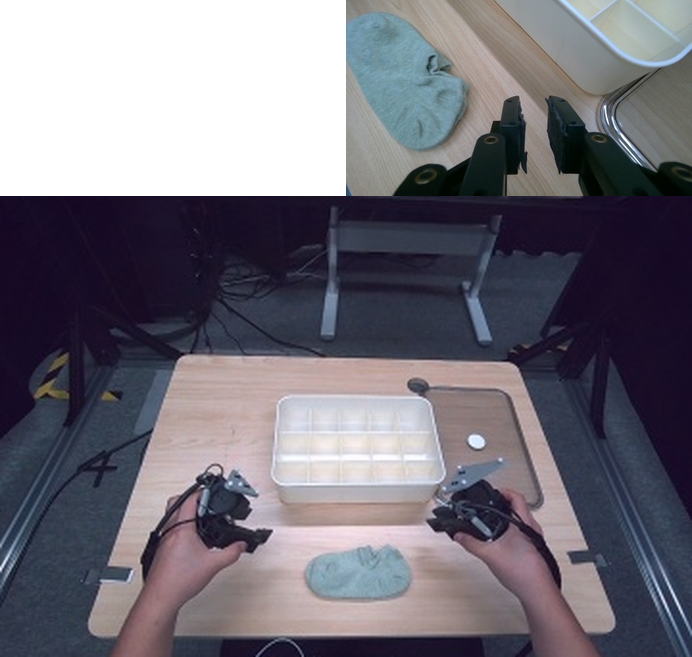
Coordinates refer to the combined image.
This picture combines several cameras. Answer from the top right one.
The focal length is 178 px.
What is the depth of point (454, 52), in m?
0.188
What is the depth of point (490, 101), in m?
0.173
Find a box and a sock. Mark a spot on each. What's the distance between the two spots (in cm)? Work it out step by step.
Box: pixel (574, 45), depth ≈ 13.0 cm
Sock: pixel (403, 77), depth ≈ 17.4 cm
Gap across the image ≈ 15.6 cm
Depth gap = 17.4 − 13.0 = 4.4 cm
Distance = √(gap across the image² + depth gap²) = √(15.6² + 4.4²) = 16.2 cm
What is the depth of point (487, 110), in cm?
17.0
